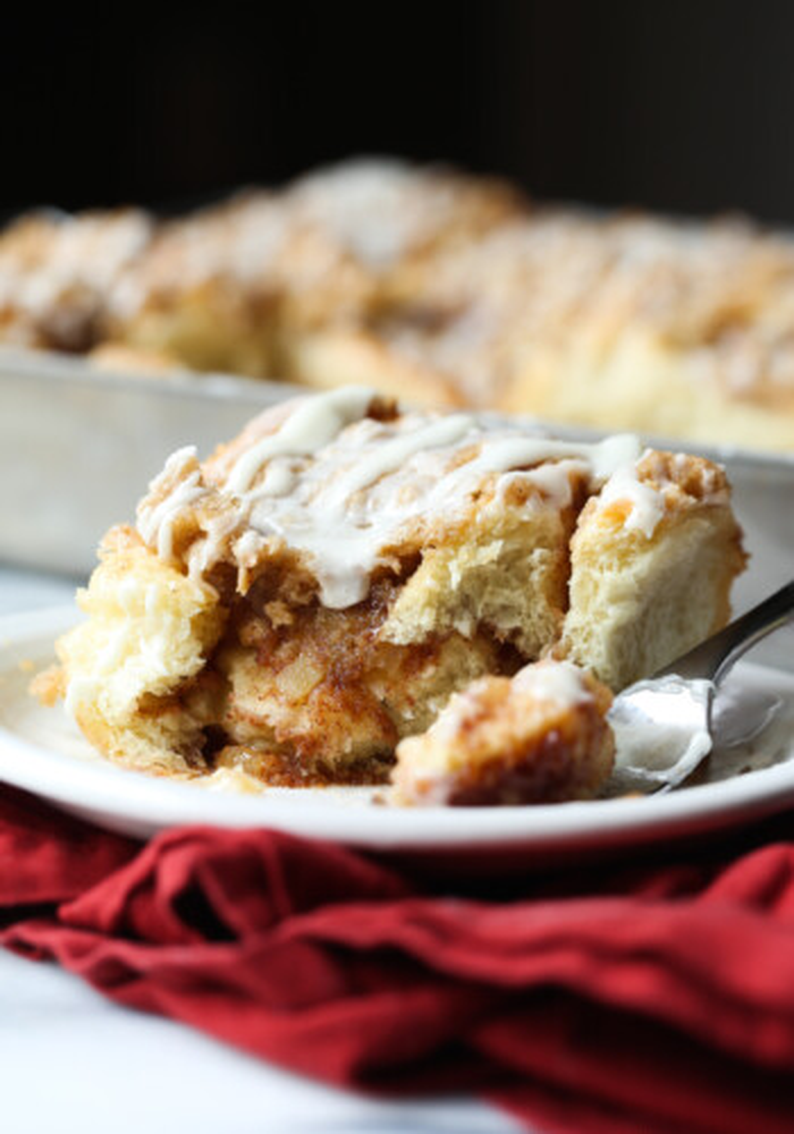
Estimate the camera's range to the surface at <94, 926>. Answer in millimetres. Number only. 329
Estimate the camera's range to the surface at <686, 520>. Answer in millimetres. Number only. 370
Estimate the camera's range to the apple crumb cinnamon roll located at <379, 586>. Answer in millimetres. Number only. 363
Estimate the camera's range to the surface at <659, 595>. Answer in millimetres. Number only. 373
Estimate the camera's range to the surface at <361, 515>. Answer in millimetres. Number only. 368
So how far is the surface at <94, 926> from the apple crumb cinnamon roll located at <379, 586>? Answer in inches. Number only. 2.6
